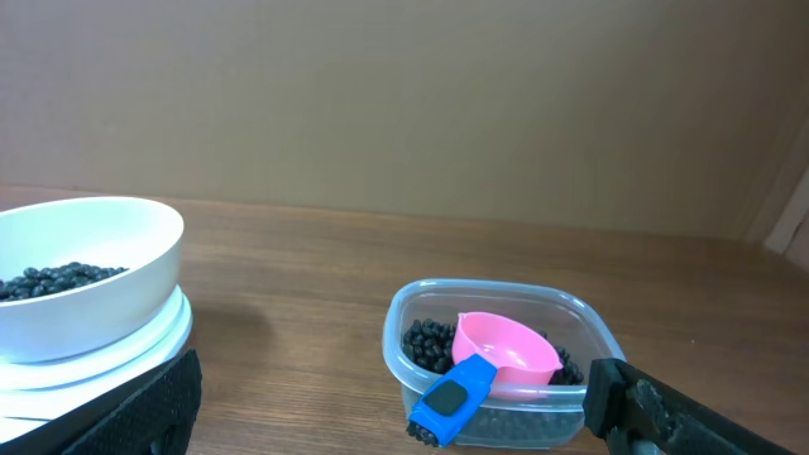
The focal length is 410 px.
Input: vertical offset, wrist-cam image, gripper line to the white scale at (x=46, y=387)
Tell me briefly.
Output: Estimate: 137mm down.
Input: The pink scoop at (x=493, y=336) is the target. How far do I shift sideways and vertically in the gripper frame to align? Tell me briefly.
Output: Move 70mm right and 136mm down.
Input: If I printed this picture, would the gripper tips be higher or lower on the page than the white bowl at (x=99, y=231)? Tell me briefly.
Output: In the picture, the gripper tips appear lower than the white bowl at (x=99, y=231).
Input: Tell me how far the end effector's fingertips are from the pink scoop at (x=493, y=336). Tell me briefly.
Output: About 236mm straight-line.
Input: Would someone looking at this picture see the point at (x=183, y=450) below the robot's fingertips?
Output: Yes.
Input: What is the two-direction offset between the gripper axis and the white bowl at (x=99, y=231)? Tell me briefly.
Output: The gripper should go 277mm left and 87mm down.
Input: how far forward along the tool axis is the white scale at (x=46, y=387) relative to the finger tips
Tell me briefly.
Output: 127mm.
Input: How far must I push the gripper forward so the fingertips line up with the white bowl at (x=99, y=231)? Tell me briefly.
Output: About 262mm along the axis.
